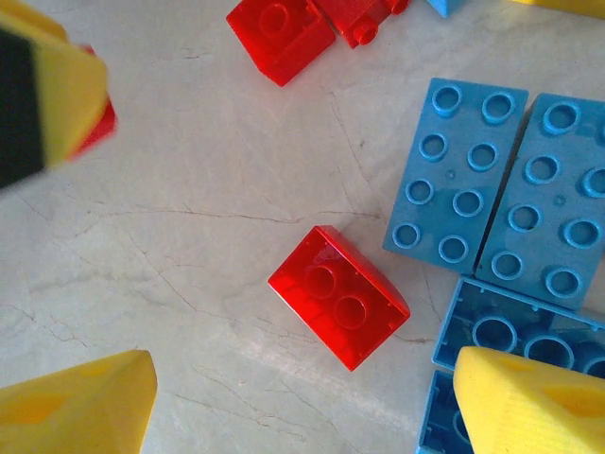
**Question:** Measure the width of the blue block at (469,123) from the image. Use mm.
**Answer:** 31 mm

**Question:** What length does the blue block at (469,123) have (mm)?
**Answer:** 61 mm

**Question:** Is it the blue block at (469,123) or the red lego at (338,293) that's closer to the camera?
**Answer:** the blue block

